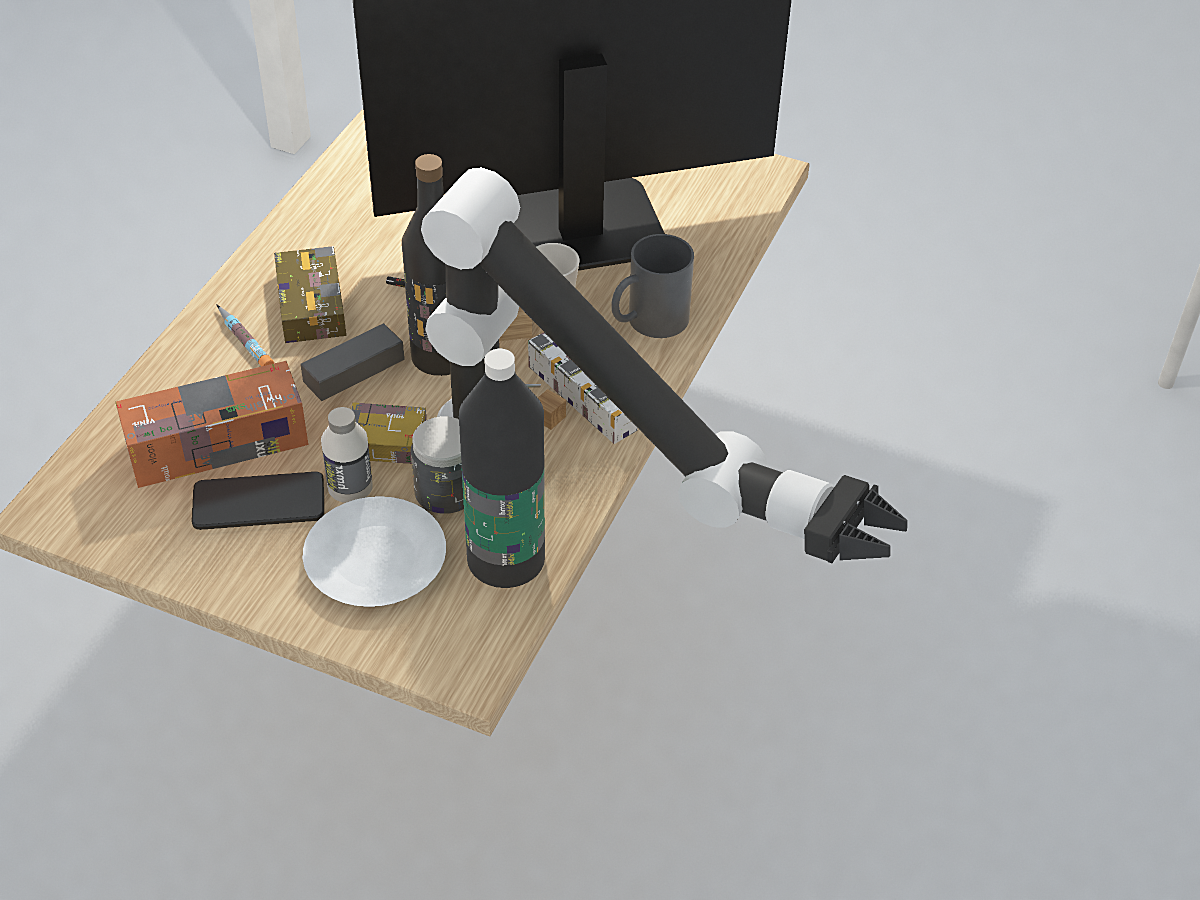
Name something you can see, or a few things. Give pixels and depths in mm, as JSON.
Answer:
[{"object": "box", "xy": [577, 388], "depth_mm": 2087}, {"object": "phone", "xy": [258, 500], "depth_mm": 1997}]

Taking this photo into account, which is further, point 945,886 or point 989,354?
point 989,354

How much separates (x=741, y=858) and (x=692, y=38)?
1.122 meters

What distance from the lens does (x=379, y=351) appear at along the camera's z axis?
2132 millimetres

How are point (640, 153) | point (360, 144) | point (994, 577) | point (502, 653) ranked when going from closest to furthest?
point (502, 653) < point (640, 153) < point (360, 144) < point (994, 577)

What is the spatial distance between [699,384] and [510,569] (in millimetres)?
1226

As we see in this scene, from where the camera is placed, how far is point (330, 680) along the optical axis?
8.608 ft

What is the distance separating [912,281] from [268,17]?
1314 millimetres

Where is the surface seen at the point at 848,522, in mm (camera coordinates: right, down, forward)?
(268, 78, 1870)

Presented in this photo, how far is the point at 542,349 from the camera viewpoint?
2.122 metres

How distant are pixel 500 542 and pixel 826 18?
2.351 meters

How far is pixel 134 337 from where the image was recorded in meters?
3.128

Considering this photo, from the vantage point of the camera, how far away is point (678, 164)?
2311mm

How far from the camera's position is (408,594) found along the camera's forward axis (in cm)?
189.9

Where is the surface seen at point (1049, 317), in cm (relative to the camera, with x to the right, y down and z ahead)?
(83.3, -24.6, 321.1)

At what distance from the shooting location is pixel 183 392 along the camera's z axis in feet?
6.638

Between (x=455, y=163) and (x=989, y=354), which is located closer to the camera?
(x=455, y=163)

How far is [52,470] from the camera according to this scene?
2034 millimetres
